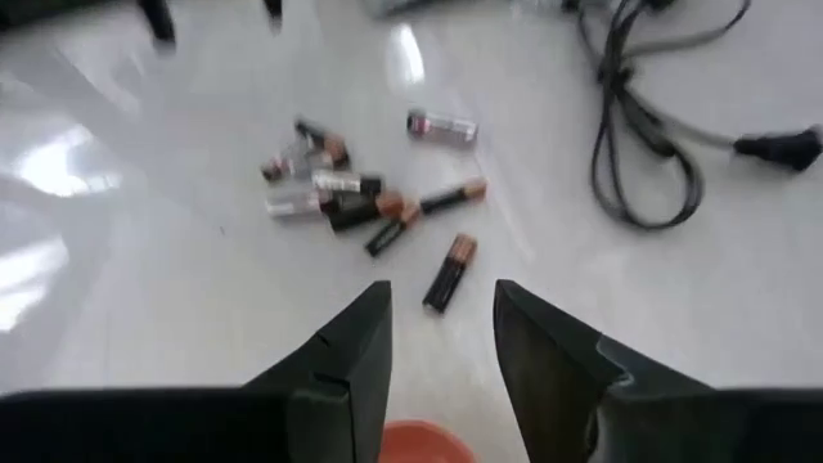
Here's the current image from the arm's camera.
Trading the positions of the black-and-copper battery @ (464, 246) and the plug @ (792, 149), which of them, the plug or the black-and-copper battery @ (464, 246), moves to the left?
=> The plug.
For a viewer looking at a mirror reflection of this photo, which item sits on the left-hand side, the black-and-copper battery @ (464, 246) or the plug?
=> The plug.
